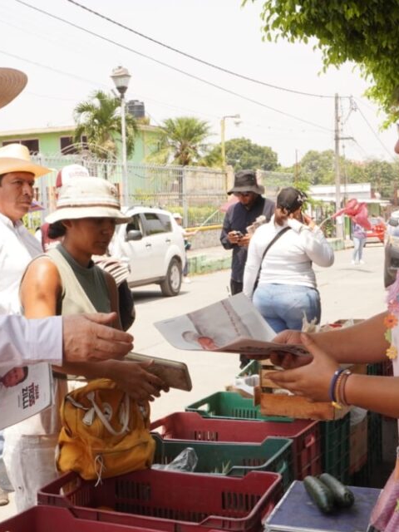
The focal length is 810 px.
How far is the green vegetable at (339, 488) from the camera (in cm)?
255.9
